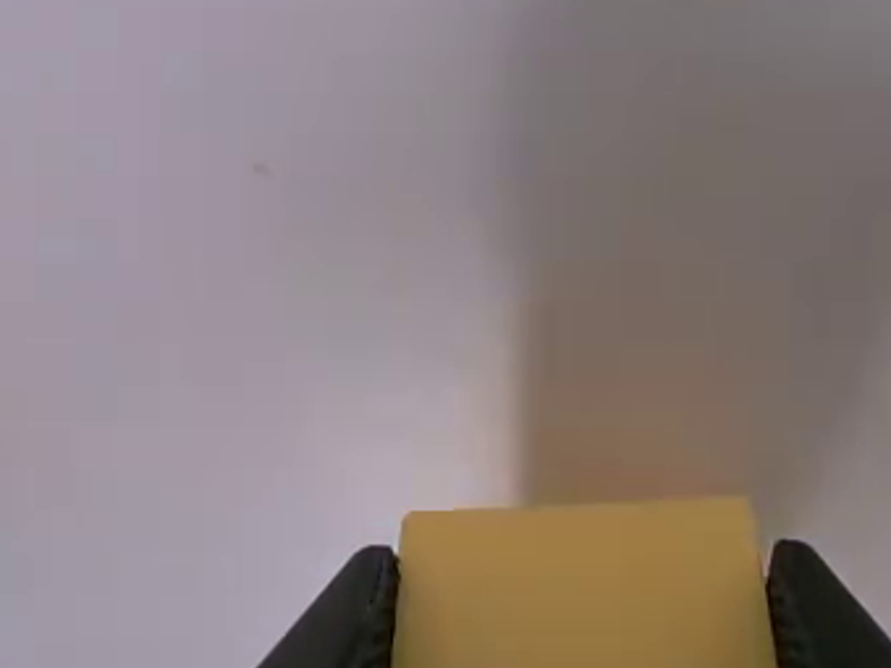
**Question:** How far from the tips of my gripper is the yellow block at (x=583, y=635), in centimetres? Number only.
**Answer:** 1.0

